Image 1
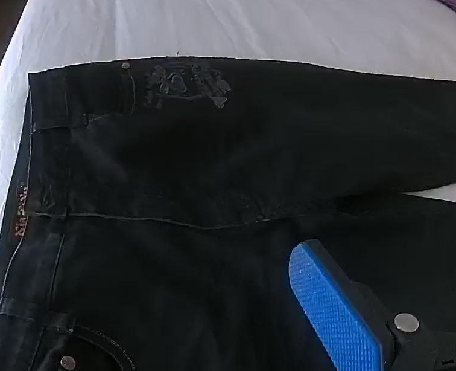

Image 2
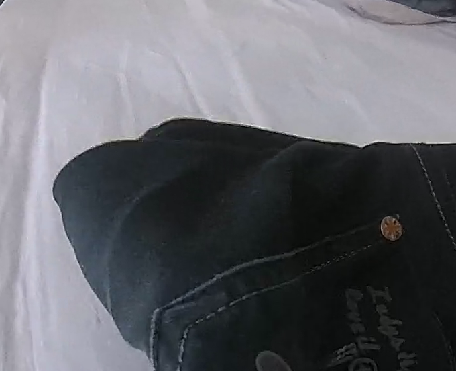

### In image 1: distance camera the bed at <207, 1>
58.9 cm

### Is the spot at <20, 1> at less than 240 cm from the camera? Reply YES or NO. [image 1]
YES

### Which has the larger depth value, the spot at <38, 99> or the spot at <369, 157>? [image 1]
the spot at <369, 157>

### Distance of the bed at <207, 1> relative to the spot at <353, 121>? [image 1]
33.5 cm

